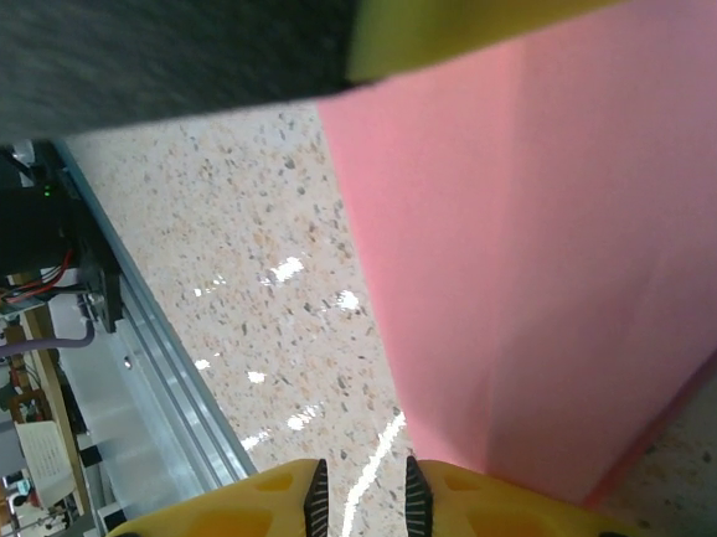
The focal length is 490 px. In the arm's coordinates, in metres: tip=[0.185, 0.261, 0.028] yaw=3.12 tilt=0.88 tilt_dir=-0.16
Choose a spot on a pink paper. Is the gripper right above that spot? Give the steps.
Pink paper: at (550, 186)
Where the gripper would land: (445, 436)
Error right in the picture: about 0.018 m
Error up in the picture: about 0.055 m
Picture right, in the arm's axes = (cos(yaw), sin(yaw)) = (cos(3.12), sin(3.12)) = (-1.000, 0.022)
Picture up, in the arm's axes = (-sin(yaw), cos(yaw)) = (-0.022, -1.000)
Move = error right * picture right + error up * picture up = 0.018 * (-1.000, 0.022) + 0.055 * (-0.022, -1.000) = (-0.019, -0.055) m
New position = tip + move = (0.185, 0.261) + (-0.019, -0.055) = (0.166, 0.206) m
Length of the move = sqrt((-0.019)^2 + (-0.055)^2) = 0.058 m
Lined up (within 0.02 m)? 0.058 >= 0.02, so no
